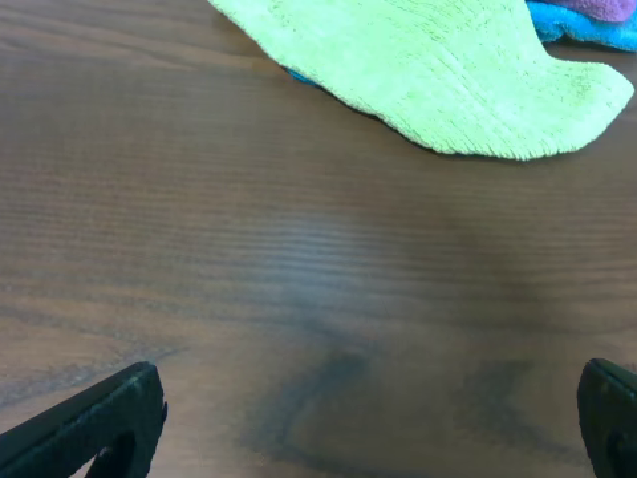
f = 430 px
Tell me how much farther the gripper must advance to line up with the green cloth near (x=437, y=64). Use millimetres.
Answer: I'd say 206 millimetres.
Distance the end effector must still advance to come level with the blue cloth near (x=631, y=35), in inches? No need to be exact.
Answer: 12 inches more.
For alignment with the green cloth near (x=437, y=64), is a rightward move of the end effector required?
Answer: yes
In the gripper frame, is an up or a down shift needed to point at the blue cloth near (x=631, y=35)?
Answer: You'd move up.
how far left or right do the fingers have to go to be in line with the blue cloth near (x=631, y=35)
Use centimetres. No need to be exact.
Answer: It comes to 22 centimetres to the right.
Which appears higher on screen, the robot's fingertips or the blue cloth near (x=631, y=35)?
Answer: In the picture, the blue cloth near (x=631, y=35) appears higher than the robot's fingertips.
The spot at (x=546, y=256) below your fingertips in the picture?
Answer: No.
